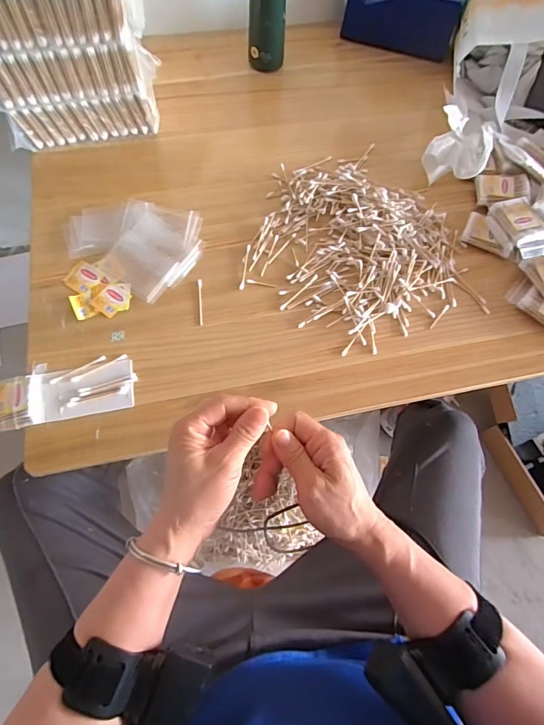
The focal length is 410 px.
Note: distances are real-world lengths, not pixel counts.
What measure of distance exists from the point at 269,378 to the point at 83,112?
19.56 inches

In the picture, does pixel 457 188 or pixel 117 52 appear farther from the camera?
pixel 457 188

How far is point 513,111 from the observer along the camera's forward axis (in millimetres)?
697

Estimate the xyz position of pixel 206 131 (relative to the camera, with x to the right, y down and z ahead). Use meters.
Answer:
(-0.111, -0.392, 0.680)

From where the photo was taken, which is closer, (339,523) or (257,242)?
(339,523)

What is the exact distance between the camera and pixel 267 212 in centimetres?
61.3

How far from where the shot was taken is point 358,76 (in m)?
0.773

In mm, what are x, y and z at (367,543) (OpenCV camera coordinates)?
(74, 138, 318)

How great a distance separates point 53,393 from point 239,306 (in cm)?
25.9

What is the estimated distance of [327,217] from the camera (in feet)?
1.999

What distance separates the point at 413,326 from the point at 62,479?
1.704 feet

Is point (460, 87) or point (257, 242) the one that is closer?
point (257, 242)

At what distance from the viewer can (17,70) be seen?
53.4 cm

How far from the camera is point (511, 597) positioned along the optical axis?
0.913 meters

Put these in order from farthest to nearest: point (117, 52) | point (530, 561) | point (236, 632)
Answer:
point (530, 561)
point (117, 52)
point (236, 632)

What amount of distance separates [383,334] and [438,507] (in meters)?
0.224

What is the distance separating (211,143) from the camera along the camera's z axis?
26.42 inches

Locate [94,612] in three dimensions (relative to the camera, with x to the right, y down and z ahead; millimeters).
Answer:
(-122, 172, 288)

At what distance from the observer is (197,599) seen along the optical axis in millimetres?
457

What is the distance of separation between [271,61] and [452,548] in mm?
822

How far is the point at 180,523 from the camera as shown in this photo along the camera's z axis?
0.988 ft

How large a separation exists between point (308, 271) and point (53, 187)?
16.70 inches

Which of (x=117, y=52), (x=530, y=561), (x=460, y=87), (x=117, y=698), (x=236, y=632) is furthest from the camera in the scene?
(x=530, y=561)
